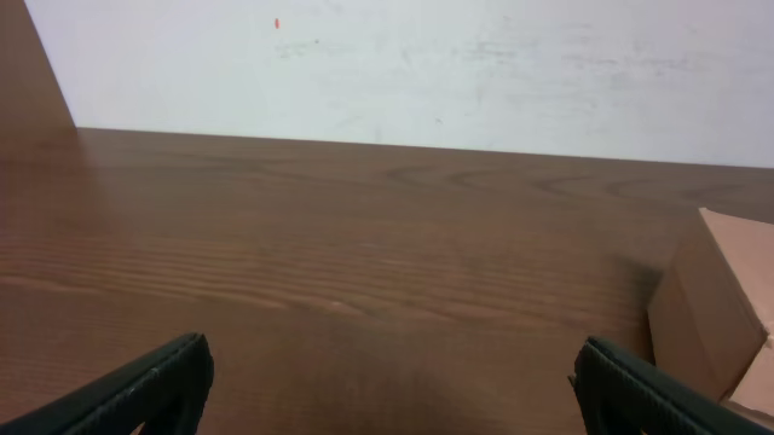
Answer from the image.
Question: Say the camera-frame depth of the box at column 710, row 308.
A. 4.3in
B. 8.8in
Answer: B

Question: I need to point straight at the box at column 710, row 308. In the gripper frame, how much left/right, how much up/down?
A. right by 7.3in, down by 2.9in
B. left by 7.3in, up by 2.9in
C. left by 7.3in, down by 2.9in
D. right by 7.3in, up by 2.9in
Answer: A

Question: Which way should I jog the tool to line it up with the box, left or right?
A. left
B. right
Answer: B

